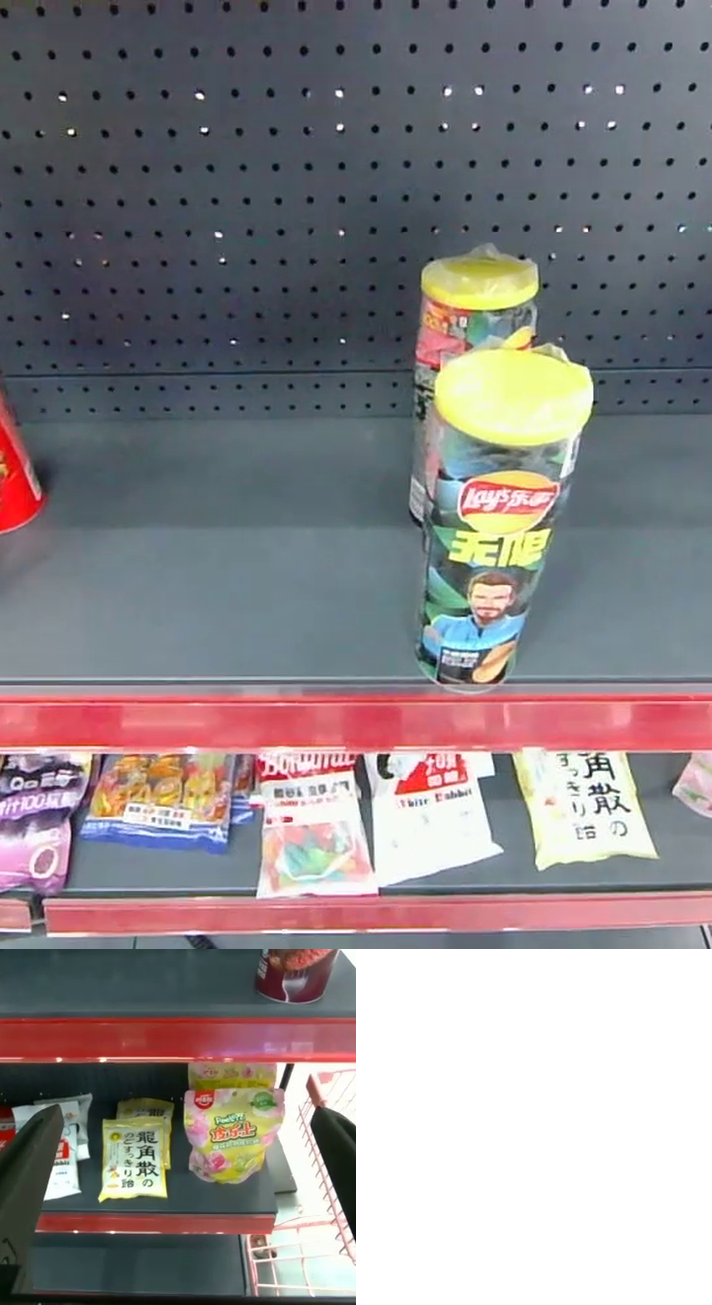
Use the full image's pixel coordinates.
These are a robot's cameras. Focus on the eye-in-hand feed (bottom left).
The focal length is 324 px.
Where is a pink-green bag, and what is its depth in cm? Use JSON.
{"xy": [234, 1132], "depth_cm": 58.9}
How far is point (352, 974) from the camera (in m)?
0.343
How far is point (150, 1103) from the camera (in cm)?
77.9
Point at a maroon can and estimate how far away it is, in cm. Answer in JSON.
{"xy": [295, 974], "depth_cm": 28.5}
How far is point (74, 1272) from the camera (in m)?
0.946
